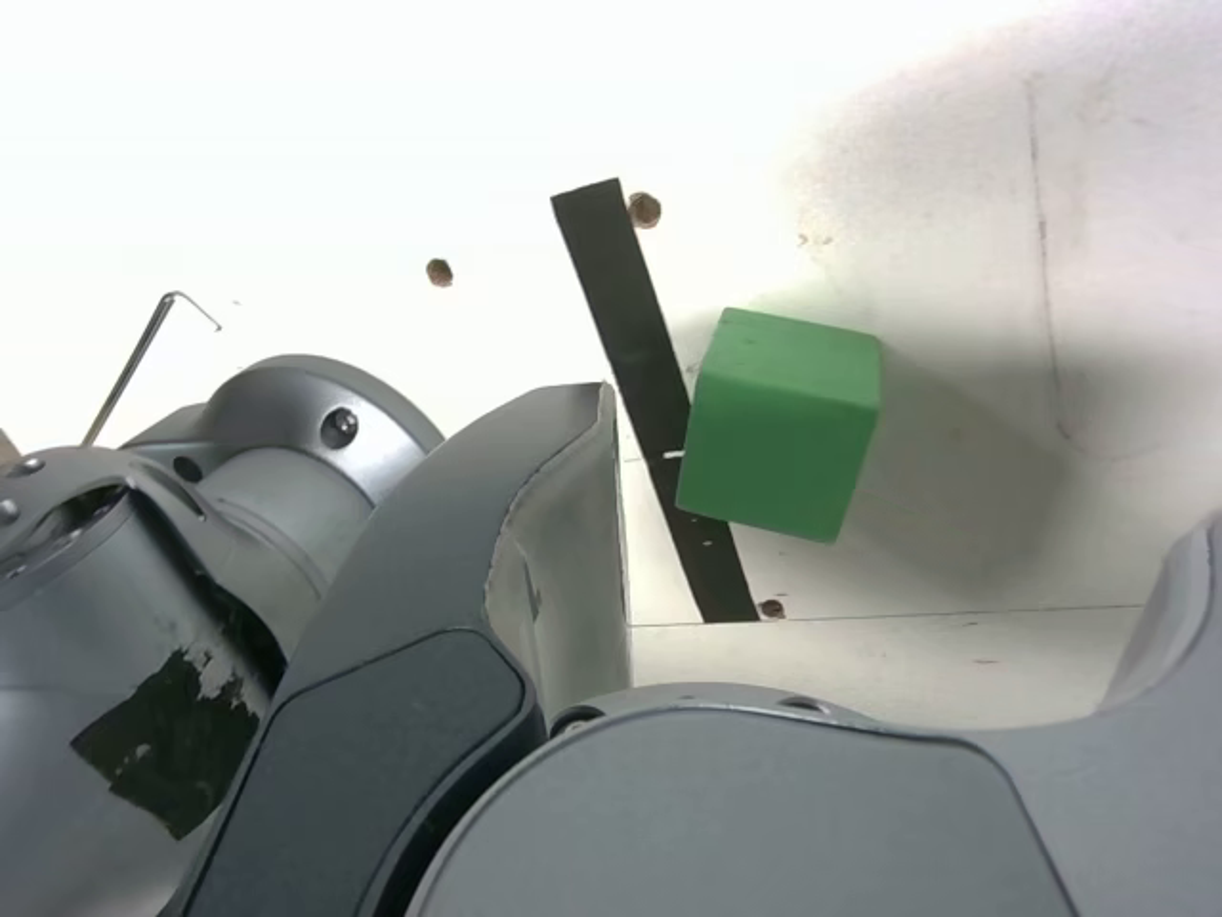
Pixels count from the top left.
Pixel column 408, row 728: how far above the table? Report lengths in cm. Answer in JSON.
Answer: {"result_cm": 15.2}
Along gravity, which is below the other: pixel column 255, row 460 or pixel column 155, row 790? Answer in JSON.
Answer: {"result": "pixel column 255, row 460"}
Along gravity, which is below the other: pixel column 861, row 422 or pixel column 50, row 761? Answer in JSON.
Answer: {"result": "pixel column 861, row 422"}
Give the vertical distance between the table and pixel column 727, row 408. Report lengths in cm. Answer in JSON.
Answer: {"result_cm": 4.0}
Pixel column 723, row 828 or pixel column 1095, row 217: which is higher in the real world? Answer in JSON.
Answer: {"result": "pixel column 723, row 828"}
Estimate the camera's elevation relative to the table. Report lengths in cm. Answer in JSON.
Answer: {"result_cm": 18.8}
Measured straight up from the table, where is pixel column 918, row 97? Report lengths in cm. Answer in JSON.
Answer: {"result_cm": 0.0}
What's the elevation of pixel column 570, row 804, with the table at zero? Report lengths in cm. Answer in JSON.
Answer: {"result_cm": 15.7}
